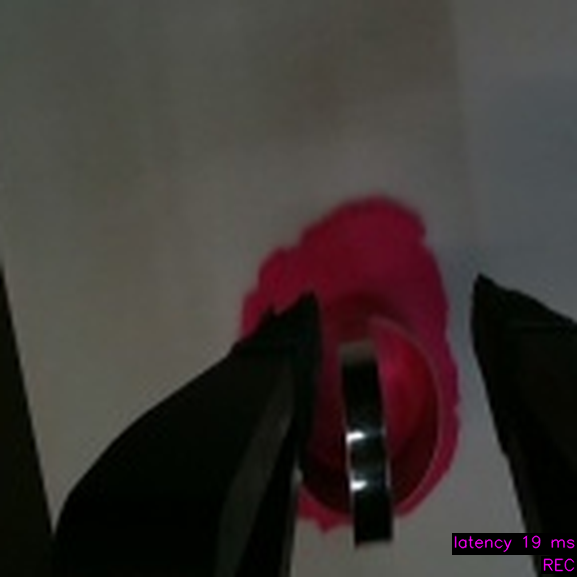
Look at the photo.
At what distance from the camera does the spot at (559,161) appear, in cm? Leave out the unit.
23.3
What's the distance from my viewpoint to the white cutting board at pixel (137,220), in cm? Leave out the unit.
24.6
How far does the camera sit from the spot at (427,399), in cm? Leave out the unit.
24.2
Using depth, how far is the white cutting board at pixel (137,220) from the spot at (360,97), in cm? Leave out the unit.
9.3
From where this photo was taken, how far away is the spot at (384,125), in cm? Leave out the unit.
23.7
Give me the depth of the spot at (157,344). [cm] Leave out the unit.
25.2
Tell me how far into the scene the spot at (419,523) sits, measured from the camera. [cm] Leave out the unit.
25.9
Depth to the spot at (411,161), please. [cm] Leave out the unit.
23.8
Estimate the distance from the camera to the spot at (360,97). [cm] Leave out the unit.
23.6
